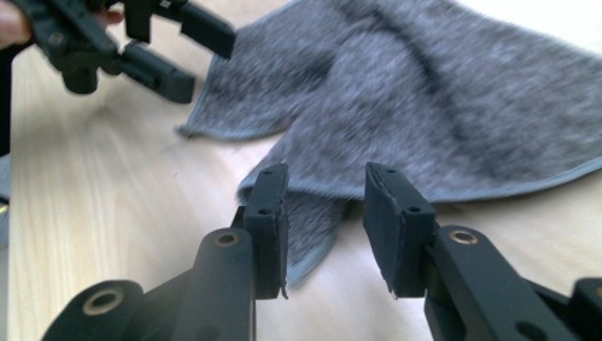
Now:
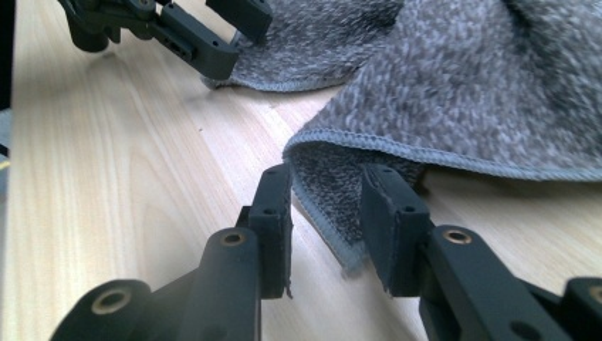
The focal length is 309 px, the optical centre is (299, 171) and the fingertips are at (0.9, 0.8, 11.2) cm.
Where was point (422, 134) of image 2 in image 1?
[343, 170]
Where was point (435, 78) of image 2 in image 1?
[351, 126]
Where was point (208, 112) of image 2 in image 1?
[181, 159]
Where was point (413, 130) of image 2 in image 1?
[335, 167]
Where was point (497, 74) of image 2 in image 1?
[410, 114]
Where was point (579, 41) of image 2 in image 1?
[468, 85]
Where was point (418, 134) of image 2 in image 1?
[339, 171]
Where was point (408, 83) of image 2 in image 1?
[329, 131]
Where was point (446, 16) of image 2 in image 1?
[366, 70]
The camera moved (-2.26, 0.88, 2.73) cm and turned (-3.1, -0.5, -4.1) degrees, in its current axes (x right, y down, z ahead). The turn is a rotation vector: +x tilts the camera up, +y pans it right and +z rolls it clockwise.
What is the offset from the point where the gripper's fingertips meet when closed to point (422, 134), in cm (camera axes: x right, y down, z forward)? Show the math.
In image 1: (343, 170)
Lens distortion: small
Without the rotation = (343, 170) rotated by (3.1, 0.5, 4.1) degrees = (346, 157)
Parallax in x = 346 - 422 = -76 px
Pixels from centre = 346 - 299 = 47 px
Depth = (focal length · move right - pixels from centre · move ahead) / parallax = (309 · (-2.26) - 47 · 2.73) / (-76) = (-698.34 - 128.31) / (-76) = -826.65 / (-76) = 10.9 cm
Right of the camera = (x - centre x) · depth / focal length = (422 - 299) · 10.9 / 309 = 4.3 cm
Down from the camera = (y - centre y) · depth / focal length = (134 - 171) · 10.9 / 309 = -1.3 cm
From the fingertips = (right, down, depth) - fingertips = (4.3, -1.3, 10.9) - (0.9, 0.8, 11.2) = (3.4, -2.1, -0.3) cm
Between the fingers? no
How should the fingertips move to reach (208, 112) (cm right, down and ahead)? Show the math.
In image 1: (181, 159)
Lens distortion: small
Without the rotation = (181, 159) rotated by (3.1, 0.5, 4.1) degrees = (185, 134)
Parallax in x = 185 - 208 = -23 px
Pixels from centre = 185 - 299 = -114 px
Depth = (focal length · move right - pixels from centre · move ahead) / parallax = (309 · (-2.26) - (-114) · 2.73) / (-23) = (-698.34 - (-311.22)) / (-23) = -387.12 / (-23) = 16.8 cm
Right of the camera = (x - centre x) · depth / focal length = (208 - 299) · 16.8 / 309 = -4.9 cm
Down from the camera = (y - centre y) · depth / focal length = (112 - 171) · 16.8 / 309 = -3.2 cm
From the fingertips = (right, down, depth) - fingertips = (-4.9, -3.2, 16.8) - (0.9, 0.8, 11.2) = (-5.8, -4.0, 5.6) cm
Between the fingers? no
